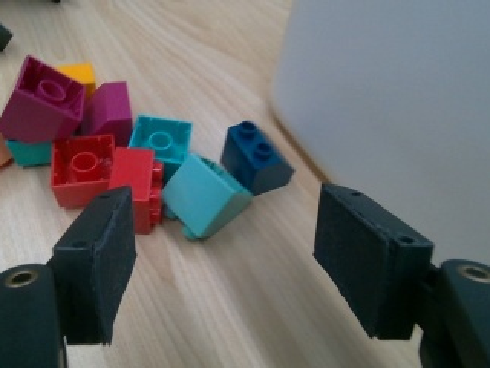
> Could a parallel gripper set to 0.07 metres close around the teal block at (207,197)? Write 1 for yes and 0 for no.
1
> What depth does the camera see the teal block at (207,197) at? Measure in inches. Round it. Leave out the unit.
6
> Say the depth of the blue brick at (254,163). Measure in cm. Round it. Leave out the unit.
17
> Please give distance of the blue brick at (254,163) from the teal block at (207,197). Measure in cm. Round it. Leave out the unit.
3
